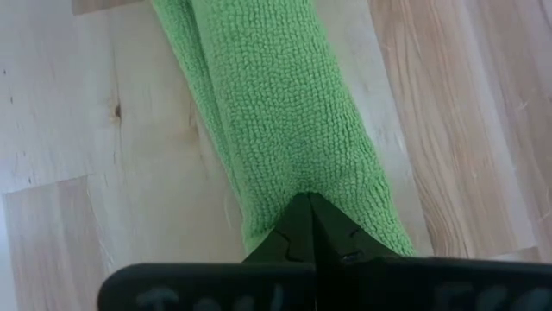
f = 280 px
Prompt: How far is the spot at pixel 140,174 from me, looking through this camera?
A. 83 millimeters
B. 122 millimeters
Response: B

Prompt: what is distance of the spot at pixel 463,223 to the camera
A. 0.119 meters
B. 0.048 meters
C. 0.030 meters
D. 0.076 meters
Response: A

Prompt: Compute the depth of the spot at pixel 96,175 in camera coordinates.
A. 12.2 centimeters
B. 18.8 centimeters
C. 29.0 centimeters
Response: A

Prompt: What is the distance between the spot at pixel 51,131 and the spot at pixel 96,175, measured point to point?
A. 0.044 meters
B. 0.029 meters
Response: B

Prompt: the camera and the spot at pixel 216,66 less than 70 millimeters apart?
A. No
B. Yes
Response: A

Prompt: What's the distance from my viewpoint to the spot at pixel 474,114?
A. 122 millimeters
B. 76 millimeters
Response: A

